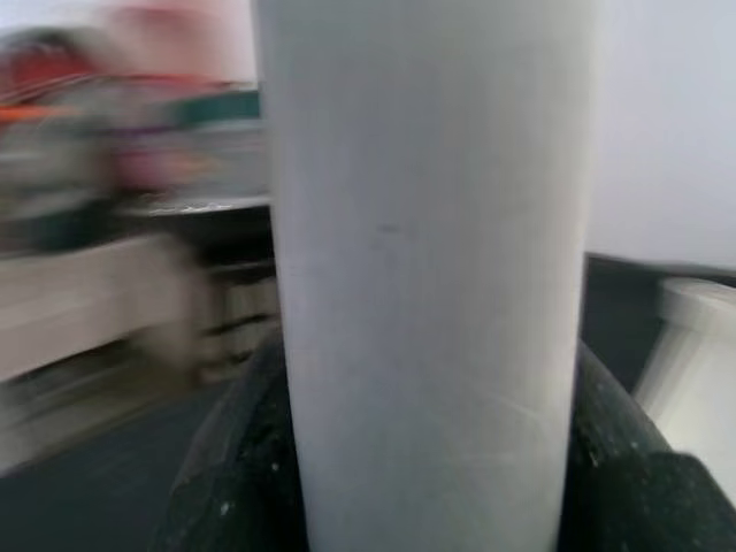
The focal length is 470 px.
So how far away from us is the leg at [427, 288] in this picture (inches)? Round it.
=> Approximately 2 inches
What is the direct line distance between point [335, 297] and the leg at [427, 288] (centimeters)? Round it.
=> Approximately 1 centimeter
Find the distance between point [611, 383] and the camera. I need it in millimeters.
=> Approximately 64 millimeters
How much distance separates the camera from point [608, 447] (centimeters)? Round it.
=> Approximately 6 centimeters
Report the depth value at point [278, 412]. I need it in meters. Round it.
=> Approximately 0.06 meters
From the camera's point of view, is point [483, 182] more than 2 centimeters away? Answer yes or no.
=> Yes
